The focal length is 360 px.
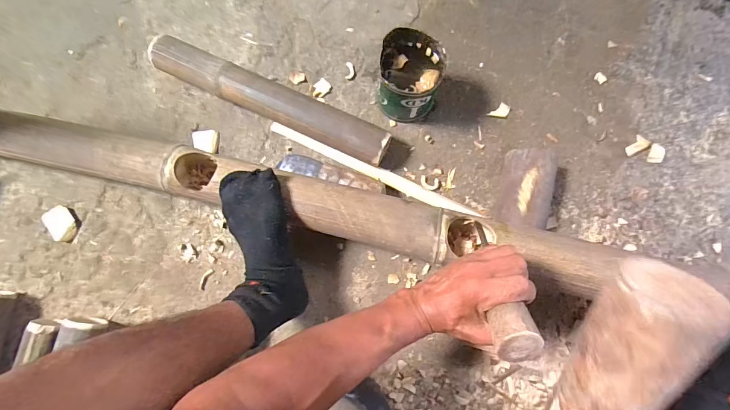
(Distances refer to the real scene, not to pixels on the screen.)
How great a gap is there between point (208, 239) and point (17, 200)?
36.0cm

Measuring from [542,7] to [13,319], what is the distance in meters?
1.052

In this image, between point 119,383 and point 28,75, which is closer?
point 119,383

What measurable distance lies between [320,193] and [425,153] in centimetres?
21.0

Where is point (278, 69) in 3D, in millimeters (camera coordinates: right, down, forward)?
(-155, -244, 653)

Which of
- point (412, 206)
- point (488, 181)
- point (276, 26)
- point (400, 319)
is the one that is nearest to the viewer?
point (400, 319)

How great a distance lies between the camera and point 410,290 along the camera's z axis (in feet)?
1.414

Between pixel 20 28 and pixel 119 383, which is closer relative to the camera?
pixel 119 383

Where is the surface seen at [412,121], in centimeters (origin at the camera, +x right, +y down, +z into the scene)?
(8.3, -14.4, 62.8)

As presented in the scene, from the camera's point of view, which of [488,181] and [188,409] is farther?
[488,181]

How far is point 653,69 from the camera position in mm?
614

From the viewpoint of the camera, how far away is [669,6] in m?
0.627

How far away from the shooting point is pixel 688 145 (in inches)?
23.12

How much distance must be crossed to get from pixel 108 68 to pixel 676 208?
1.003m

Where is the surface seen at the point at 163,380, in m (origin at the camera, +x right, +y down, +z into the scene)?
(-0.176, 0.153, 0.317)

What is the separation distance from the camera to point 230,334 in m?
0.420

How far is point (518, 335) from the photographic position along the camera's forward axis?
330 mm

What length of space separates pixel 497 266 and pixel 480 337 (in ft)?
0.254

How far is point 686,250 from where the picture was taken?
568 mm

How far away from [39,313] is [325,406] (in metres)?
0.602

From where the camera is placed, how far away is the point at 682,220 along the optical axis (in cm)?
56.8

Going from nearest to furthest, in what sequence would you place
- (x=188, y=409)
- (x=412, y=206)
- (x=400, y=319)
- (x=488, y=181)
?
(x=188, y=409), (x=400, y=319), (x=412, y=206), (x=488, y=181)

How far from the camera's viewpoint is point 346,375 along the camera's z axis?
35.3 cm
